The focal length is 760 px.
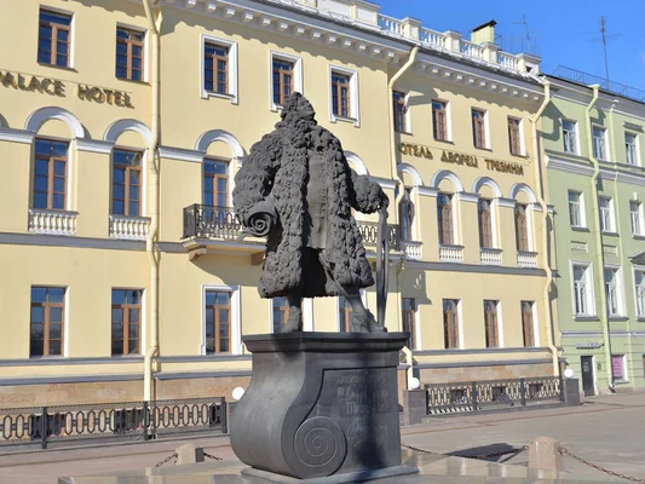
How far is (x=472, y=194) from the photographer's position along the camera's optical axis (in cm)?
2659

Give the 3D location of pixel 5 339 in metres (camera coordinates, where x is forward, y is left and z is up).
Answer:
(16.86, 7.09, -2.18)

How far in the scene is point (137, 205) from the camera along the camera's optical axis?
63.8ft

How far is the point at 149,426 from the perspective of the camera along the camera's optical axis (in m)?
17.5

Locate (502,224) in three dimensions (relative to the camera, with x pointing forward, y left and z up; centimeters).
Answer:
(2736, -648, 63)

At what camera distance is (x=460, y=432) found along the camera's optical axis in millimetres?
17294

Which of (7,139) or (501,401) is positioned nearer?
(7,139)

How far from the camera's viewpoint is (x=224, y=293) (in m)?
20.4

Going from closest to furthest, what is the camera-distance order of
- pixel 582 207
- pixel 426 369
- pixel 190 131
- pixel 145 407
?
pixel 145 407 < pixel 190 131 < pixel 426 369 < pixel 582 207

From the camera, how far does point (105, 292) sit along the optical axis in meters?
18.4

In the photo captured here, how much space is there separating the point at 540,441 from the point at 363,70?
55.7 ft

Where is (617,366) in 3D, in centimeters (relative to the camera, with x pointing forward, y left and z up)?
(2985, -1156, -486)

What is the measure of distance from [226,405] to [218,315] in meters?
2.81

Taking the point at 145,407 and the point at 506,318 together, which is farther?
the point at 506,318

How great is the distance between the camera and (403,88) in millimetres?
25320

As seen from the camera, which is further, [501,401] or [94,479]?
[501,401]

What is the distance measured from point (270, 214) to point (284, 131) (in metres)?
0.95

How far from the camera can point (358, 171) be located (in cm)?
2324

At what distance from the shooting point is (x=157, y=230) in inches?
758

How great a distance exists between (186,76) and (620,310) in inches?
785

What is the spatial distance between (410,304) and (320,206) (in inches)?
668

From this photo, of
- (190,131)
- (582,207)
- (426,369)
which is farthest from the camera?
(582,207)

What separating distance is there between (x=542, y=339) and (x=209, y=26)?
52.4 ft
